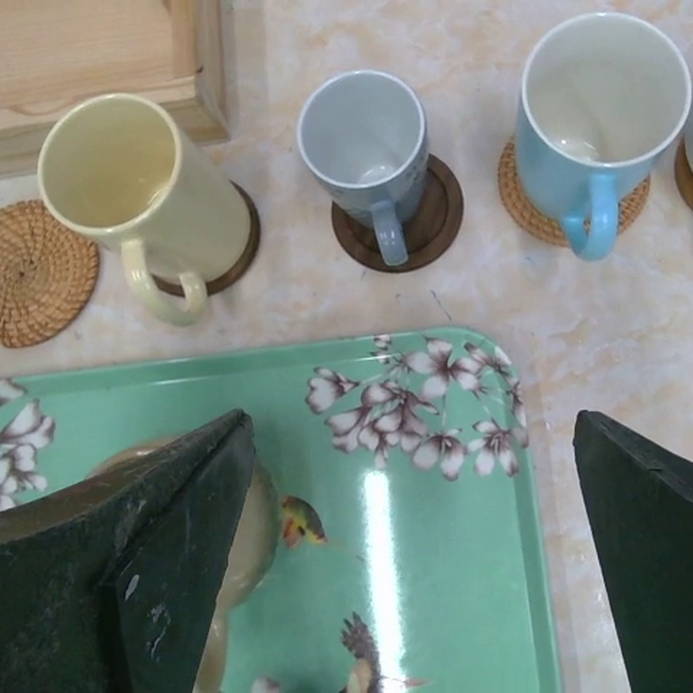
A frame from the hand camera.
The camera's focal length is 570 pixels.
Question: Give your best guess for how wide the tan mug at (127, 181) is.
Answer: 2.9 inches

